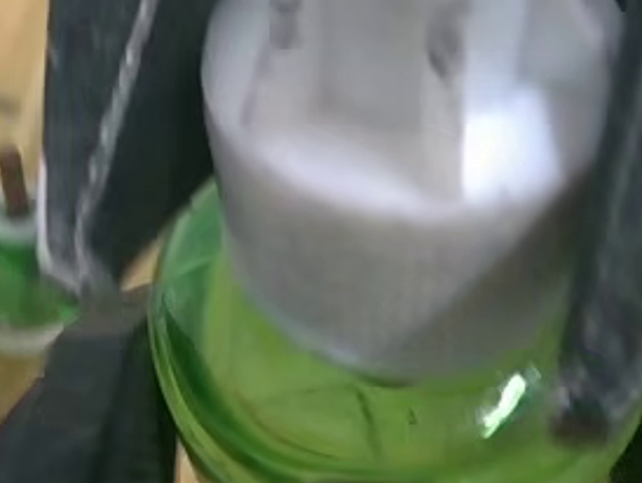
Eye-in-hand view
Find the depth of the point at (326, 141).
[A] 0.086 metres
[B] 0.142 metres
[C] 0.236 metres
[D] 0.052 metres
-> D
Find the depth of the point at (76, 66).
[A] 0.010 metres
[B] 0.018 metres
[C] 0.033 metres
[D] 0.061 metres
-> D
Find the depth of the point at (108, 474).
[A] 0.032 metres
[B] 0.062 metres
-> B
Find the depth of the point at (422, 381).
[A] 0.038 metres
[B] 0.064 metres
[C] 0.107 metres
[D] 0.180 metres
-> B
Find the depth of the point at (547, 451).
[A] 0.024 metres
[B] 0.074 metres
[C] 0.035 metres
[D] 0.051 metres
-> B
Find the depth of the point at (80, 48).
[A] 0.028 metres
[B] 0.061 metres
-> B
